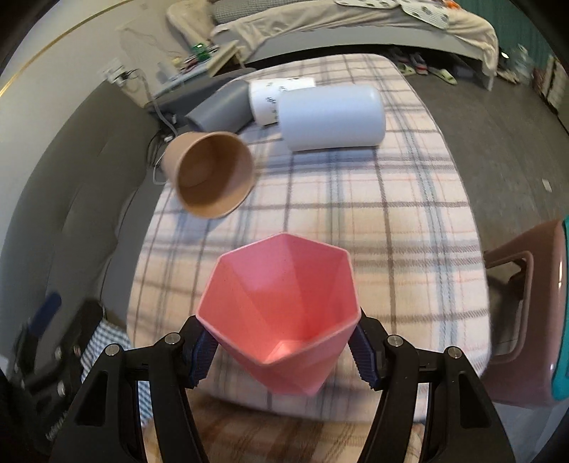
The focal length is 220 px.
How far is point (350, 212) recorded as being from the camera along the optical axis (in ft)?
0.626

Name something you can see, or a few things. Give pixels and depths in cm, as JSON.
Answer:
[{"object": "plaid-covered table", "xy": [356, 221], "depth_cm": 18.6}, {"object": "pink faceted cup", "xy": [281, 313], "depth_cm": 13.8}]

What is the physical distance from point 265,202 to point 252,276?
4.82 inches

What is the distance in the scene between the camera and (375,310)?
151 millimetres

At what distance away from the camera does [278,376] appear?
0.255 ft

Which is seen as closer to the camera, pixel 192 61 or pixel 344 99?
pixel 344 99

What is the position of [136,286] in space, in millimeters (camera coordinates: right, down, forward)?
(-196, 61, 237)

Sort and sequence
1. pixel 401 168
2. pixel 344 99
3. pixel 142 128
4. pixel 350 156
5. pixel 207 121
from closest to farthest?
pixel 344 99, pixel 401 168, pixel 350 156, pixel 207 121, pixel 142 128

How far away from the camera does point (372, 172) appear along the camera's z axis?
0.201m

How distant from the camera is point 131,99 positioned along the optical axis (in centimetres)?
63.4

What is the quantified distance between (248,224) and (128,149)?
32.30 inches

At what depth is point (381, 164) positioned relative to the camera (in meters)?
0.202

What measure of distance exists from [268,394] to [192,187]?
0.248 meters

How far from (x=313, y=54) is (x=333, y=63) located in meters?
1.373

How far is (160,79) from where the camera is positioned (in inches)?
34.15

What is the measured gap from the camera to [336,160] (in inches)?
8.67

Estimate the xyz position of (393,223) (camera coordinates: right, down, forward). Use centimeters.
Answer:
(9.4, -1.3, 17.3)

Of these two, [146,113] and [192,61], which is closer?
[146,113]
